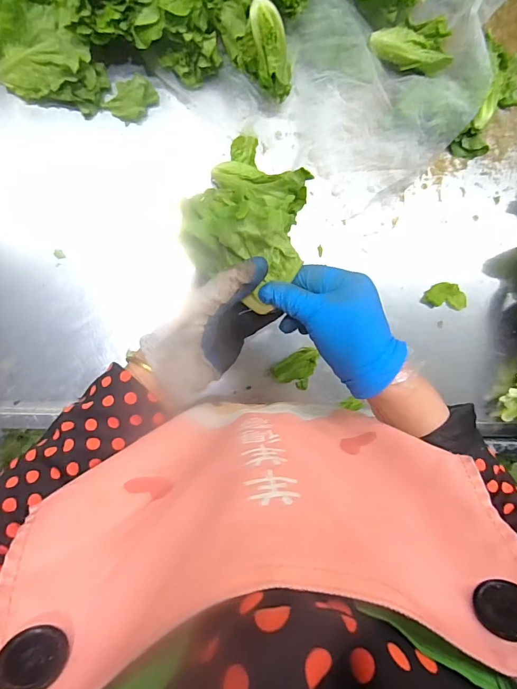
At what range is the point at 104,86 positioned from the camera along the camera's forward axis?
0.49 m

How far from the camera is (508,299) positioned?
60.1cm

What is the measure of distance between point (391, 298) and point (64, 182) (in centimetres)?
44.1

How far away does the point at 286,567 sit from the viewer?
0.15 m

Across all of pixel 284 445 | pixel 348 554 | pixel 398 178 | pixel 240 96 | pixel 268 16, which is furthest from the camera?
pixel 398 178

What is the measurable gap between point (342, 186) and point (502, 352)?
342 mm

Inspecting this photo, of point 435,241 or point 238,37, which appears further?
point 435,241

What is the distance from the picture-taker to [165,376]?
1.083 feet

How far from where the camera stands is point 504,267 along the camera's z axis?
1.963ft

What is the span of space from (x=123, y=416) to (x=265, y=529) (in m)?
0.19

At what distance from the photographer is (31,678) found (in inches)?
5.77

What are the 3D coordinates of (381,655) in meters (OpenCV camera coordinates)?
(0.042, 0.107, 0.141)

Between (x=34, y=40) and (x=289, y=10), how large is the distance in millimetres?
282

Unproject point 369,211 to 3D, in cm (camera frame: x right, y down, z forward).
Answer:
(14.9, -17.9, 54.8)

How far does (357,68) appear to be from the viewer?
0.49 meters

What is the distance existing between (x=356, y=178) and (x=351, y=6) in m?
0.19

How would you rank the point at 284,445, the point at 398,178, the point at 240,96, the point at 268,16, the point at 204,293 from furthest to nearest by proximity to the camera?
1. the point at 398,178
2. the point at 240,96
3. the point at 268,16
4. the point at 204,293
5. the point at 284,445

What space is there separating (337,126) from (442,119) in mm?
136

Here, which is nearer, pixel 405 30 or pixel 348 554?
pixel 348 554

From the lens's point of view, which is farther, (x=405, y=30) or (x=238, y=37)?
(x=405, y=30)

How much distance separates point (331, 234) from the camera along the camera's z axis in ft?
1.77

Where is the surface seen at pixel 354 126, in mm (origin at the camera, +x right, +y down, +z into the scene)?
(120, -274, 513)

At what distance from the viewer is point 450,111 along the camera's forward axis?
515 mm
